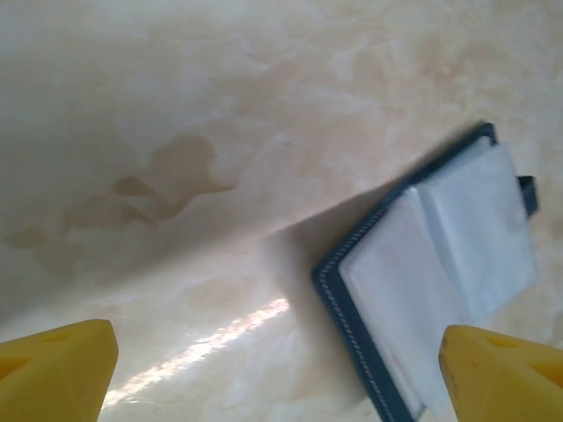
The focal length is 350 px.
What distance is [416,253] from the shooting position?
0.179 metres

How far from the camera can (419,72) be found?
0.183 metres

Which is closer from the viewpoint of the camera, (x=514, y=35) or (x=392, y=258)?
(x=392, y=258)

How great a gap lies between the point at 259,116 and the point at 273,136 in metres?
0.010

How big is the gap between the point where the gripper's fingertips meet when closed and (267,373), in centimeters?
7.4

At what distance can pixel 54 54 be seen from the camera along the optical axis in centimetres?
11.4

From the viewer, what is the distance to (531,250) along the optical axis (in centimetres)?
22.4

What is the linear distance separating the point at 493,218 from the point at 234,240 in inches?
6.11

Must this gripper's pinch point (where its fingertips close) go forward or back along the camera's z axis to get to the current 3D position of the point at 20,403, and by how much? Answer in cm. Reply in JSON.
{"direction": "back", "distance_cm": 3.3}

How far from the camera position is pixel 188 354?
141mm

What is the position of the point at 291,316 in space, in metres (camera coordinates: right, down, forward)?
(0.007, 0.047, 0.160)

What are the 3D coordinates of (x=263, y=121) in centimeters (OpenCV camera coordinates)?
(-0.5, -3.9, 14.7)

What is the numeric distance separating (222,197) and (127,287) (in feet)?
0.163

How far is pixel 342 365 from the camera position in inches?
6.91

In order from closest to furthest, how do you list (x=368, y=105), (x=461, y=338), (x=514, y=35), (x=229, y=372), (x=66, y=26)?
1. (x=461, y=338)
2. (x=66, y=26)
3. (x=229, y=372)
4. (x=368, y=105)
5. (x=514, y=35)

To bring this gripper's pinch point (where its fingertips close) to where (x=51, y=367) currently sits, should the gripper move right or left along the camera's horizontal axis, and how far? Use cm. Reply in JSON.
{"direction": "left", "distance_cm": 4.6}

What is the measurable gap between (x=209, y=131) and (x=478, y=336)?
112mm

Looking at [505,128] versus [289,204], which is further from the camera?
[505,128]

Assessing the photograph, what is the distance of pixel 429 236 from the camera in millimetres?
188

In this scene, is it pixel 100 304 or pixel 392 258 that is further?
pixel 392 258

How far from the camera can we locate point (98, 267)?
12.4 cm

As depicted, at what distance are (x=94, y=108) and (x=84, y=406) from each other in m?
0.093

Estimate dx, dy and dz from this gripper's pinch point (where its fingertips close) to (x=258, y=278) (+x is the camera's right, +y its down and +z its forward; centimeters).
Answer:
(-0.8, -0.6, 5.8)

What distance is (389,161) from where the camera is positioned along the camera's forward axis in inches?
7.04

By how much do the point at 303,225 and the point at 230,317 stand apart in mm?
52

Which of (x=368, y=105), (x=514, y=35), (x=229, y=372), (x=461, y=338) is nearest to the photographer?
(x=461, y=338)

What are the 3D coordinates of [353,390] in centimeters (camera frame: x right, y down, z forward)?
(4.1, 9.3, 18.0)
